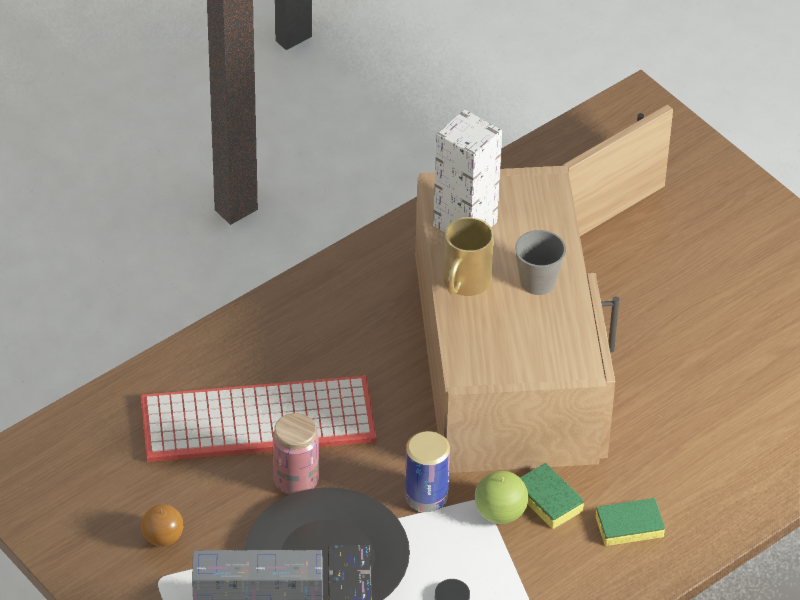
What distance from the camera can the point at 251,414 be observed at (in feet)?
16.457

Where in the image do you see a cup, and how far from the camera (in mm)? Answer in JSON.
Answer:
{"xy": [539, 260], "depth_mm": 4992}

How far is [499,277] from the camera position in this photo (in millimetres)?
4994

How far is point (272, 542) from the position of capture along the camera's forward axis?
4.851 meters

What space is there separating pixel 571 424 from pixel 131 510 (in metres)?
0.686

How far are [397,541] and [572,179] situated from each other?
2.335ft

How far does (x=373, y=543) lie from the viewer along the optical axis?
485.8 cm

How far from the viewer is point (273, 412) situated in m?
5.019

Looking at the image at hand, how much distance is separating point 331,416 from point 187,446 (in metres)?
0.232

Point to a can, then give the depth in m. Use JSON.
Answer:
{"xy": [427, 471], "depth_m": 4.829}

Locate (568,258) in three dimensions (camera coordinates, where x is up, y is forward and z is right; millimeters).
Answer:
(65, 5024, 264)

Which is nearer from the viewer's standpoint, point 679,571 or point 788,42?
point 679,571

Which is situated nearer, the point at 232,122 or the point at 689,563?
the point at 689,563

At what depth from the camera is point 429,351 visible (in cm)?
509.1

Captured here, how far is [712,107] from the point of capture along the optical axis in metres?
6.498

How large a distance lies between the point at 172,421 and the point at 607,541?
708 millimetres

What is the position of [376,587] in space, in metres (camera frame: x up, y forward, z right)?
(-0.430, 4.792, -0.035)

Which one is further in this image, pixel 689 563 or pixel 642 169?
pixel 642 169

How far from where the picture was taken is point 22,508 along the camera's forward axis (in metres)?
4.901
